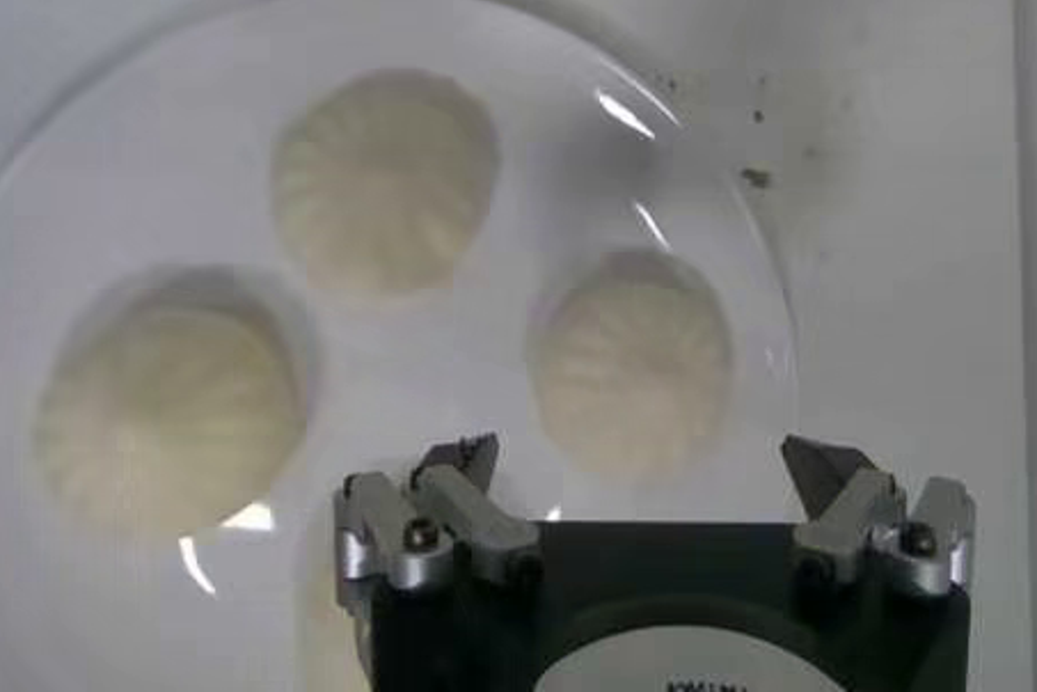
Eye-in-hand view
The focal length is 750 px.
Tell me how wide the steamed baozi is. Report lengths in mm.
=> ~93 millimetres.
